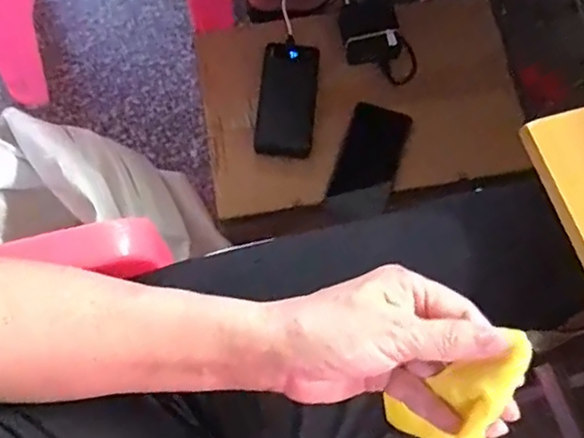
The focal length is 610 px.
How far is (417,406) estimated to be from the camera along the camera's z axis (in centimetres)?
35.1

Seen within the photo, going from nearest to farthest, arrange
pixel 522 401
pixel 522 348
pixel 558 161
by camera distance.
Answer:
pixel 522 348, pixel 558 161, pixel 522 401

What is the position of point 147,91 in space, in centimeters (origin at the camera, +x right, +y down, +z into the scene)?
(-24.3, -21.4, 101.2)

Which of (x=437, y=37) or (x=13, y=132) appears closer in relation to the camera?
(x=13, y=132)

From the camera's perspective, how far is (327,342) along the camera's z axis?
311mm

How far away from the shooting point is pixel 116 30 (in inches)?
41.55

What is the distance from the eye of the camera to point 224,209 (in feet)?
2.506

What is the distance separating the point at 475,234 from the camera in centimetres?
76.5

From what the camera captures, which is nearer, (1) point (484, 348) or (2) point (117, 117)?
(1) point (484, 348)

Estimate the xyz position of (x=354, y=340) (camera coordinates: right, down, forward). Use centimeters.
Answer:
(3.2, 6.2, 31.4)

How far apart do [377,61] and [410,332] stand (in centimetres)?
59.5

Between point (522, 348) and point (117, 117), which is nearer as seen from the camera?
point (522, 348)

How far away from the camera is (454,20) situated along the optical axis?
2.731 ft

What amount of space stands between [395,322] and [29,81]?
2.667 feet

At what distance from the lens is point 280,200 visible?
2.527 ft

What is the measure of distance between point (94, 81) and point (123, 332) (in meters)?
0.787

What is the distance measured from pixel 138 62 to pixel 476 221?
62.0 centimetres

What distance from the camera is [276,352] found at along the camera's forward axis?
0.316m

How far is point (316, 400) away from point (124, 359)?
0.110 metres

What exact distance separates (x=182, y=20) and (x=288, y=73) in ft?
1.135

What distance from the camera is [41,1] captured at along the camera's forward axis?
3.481 feet

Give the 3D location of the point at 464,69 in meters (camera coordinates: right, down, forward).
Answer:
(0.229, -0.199, 0.820)

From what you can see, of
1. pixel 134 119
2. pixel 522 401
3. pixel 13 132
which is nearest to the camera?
pixel 13 132
